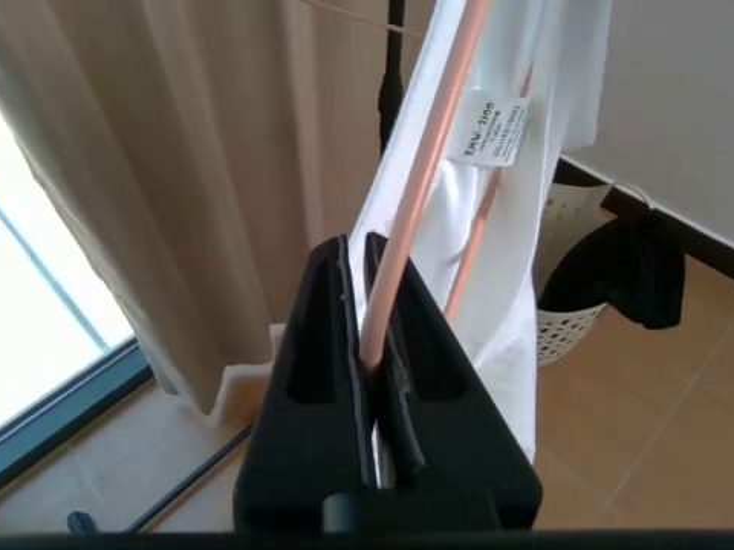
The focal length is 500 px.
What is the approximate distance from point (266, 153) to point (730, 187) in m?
1.167

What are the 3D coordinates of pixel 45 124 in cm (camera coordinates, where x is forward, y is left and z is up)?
(51.6, 35.6, 16.7)

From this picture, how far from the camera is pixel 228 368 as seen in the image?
1.258m

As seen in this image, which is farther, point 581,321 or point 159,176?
point 581,321

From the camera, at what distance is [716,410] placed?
123.0 cm

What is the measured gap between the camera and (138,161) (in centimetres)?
71.1

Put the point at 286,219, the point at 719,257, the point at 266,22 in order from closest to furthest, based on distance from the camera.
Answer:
1. the point at 266,22
2. the point at 286,219
3. the point at 719,257

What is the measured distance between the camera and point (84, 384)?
1210 millimetres

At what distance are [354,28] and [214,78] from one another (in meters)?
0.264

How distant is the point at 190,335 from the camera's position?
100.8 centimetres

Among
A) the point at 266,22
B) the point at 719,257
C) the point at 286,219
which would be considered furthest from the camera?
the point at 719,257

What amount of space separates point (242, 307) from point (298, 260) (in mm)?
170

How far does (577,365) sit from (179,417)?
1.009 m

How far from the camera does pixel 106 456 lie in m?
1.139

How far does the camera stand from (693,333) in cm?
135.6

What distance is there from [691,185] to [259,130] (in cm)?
118.7

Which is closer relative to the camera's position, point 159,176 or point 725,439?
point 159,176

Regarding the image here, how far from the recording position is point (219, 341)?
1140 millimetres

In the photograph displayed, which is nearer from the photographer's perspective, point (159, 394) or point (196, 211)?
point (196, 211)

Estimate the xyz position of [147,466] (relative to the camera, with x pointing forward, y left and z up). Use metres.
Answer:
(1.125, 0.519, -0.454)

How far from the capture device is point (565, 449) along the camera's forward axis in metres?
1.174

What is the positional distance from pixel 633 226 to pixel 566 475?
22.18 inches

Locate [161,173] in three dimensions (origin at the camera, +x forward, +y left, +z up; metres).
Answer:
(0.744, 0.319, 0.158)
